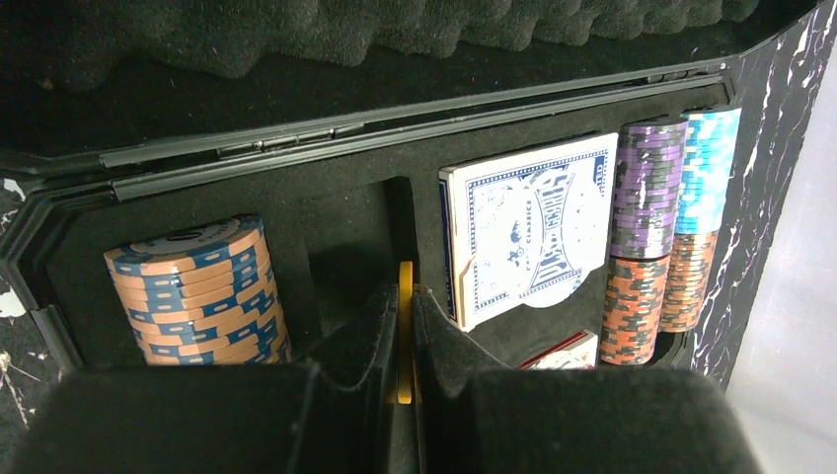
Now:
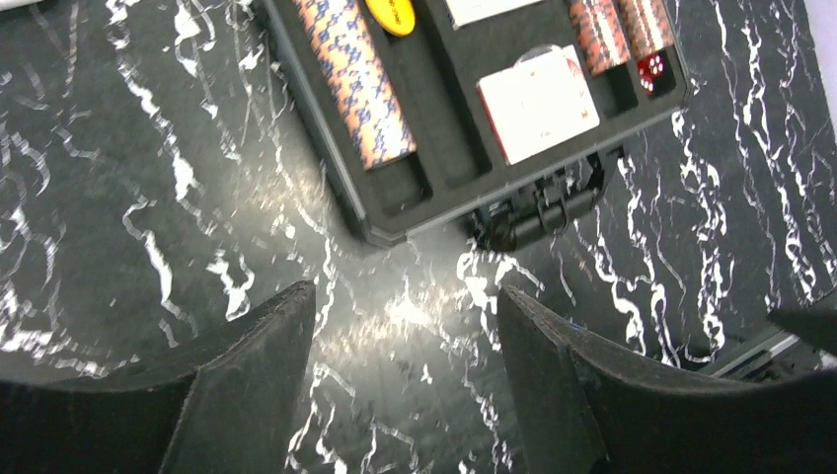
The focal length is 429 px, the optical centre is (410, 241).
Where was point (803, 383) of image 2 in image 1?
on the gripper
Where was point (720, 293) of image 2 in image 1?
out of view
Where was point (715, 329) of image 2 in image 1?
out of view
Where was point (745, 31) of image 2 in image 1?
[733, 230]
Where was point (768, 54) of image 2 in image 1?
[737, 255]
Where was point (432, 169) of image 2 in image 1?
out of view
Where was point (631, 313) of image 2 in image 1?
out of view
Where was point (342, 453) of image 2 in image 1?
out of view
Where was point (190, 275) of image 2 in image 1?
out of view
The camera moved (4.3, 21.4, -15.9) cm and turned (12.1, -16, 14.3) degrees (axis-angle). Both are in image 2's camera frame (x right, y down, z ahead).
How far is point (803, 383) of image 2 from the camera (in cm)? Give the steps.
Match in image 1: it moves with the camera, so can't triangulate
Depth by eye: about 3.8 cm
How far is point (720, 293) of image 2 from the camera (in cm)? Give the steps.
Match in image 1: out of view, so can't triangulate
Depth by eye: about 46.9 cm
